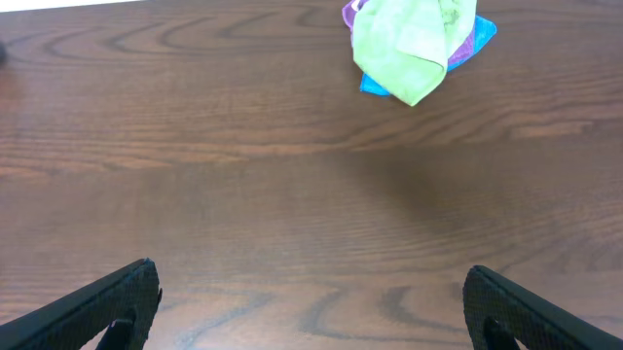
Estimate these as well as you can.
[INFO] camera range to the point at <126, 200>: 42.0 cm
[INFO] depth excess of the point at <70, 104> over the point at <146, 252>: 9.8 cm
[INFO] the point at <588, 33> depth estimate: 49.8 cm
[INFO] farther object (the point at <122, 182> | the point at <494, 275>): The point at <122, 182>
